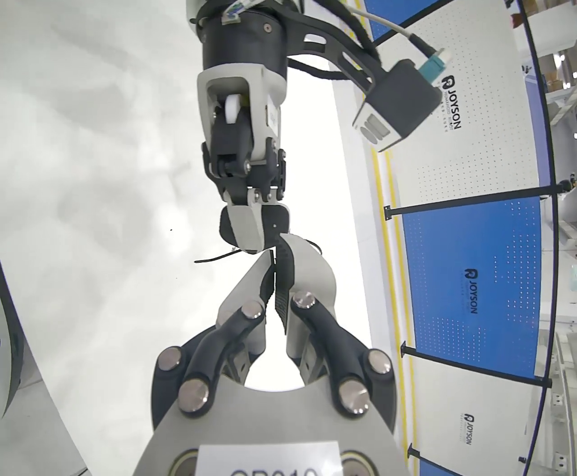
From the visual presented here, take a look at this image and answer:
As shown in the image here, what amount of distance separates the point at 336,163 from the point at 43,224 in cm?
49.4

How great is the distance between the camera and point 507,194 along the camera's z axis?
1.169 meters

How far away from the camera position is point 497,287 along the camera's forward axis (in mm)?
1282

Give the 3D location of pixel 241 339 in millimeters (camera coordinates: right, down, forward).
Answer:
(-14, 38, 73)

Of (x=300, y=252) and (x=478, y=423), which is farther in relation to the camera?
(x=478, y=423)

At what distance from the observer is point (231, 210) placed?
0.154 meters

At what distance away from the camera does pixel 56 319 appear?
199 millimetres

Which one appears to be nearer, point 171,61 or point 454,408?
point 171,61

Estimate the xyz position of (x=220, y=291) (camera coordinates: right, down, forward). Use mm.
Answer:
(-88, 92, 312)

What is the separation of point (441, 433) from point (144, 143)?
330.4cm

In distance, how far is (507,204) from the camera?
3.873ft

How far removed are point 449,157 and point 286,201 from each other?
4.764 feet

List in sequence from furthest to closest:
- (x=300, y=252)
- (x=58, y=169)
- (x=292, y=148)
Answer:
(x=292, y=148) → (x=58, y=169) → (x=300, y=252)

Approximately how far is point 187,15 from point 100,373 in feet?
1.083

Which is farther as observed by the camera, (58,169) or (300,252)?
(58,169)

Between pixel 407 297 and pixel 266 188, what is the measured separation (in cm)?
189.7

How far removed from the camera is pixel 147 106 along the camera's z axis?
26.4 cm

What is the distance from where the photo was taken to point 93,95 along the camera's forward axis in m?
0.228

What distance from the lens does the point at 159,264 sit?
0.264 m

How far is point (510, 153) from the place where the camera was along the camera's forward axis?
1.132 meters

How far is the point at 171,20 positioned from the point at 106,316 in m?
0.388

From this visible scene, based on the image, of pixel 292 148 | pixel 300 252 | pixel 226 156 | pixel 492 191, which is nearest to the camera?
pixel 300 252

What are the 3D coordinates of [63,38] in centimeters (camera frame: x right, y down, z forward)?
(-23.7, -20.5, 20.7)
